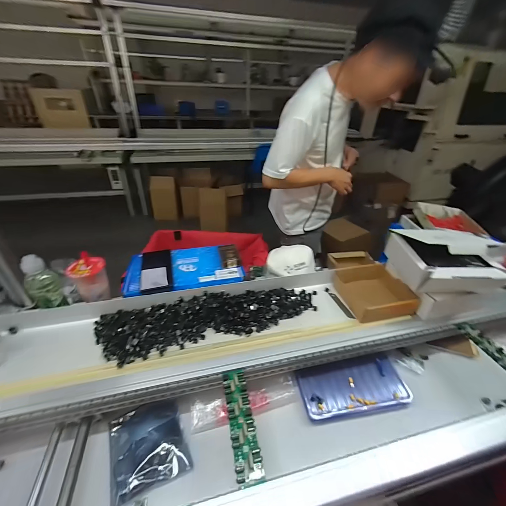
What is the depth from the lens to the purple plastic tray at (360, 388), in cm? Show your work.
Edges: (302, 400), (401, 378)
Actual size parallel to the image plane: about 23.0 cm
Size in pixels = sqrt((401 - 302)^2 + (400 - 378)^2) = 101 px
Focal length: about 250 px
Distance from the camera = focal length * actual size / size in pixels = 250 * 23.0 / 101 = 56.9 cm
